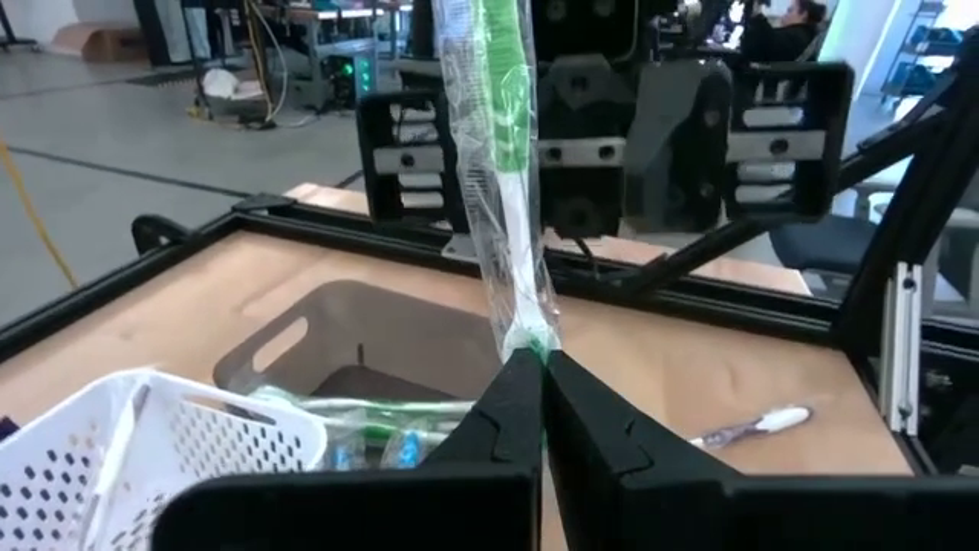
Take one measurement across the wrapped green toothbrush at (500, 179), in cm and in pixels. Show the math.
True size ~ 1.7 cm
Endpoints: (461, 183), (537, 176)
Apparent size = sqrt((537 - 461)**2 + (183 - 176)**2) = 76 px
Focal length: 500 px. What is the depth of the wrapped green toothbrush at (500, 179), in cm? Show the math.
Depth = focal length * true size / apparent size = 500 * 1.7 / 76 = 11.2 cm
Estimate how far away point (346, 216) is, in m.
0.65
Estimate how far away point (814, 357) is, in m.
0.49
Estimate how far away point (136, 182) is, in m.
2.88
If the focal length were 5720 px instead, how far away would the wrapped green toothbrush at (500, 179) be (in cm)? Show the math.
Depth = focal length * true size / apparent size = 5720 * 1.7 / 76 = 127.9 cm
